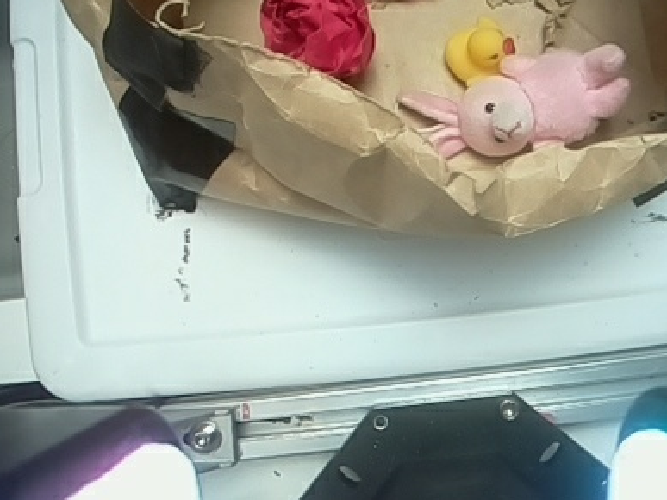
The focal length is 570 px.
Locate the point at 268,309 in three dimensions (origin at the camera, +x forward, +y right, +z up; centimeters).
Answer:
(29.0, -3.3, -3.0)

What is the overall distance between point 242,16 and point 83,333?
7.14 inches

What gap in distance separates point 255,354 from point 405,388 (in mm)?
77

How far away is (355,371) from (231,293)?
0.073 m

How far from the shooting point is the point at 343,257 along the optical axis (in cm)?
28.6

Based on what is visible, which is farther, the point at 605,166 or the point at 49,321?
the point at 49,321

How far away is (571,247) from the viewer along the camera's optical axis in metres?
0.273

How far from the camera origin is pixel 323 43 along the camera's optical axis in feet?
0.796

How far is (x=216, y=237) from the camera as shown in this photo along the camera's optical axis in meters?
0.294

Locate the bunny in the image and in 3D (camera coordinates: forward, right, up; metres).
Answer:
(529, 106), at (0.244, 0.086, 0.064)

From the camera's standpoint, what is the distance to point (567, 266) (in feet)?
0.896

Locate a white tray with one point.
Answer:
(378, 302)

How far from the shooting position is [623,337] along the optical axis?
26.9cm

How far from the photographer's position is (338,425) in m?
0.285

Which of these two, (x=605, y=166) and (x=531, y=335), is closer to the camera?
(x=605, y=166)

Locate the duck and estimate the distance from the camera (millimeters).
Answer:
(476, 50), 267 millimeters

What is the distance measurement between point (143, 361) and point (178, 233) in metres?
0.067

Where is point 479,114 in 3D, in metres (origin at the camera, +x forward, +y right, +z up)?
(0.252, 0.066, 0.061)

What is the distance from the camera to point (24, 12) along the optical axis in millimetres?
311

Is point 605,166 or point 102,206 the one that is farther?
point 102,206
